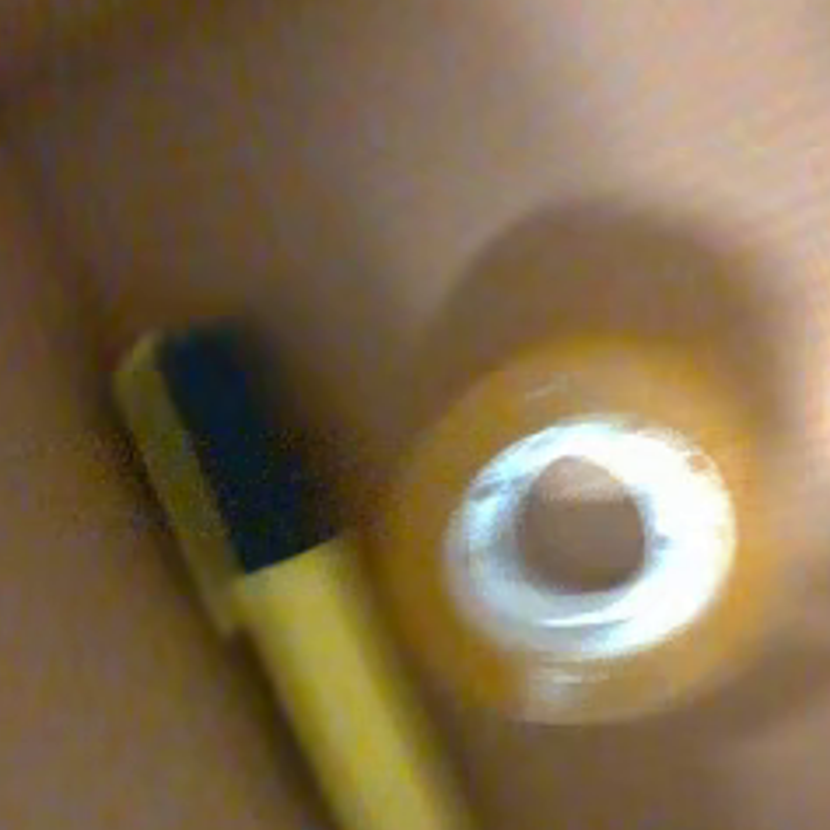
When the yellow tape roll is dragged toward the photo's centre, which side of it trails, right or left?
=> right
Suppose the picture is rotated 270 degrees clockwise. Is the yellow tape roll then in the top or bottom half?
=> top
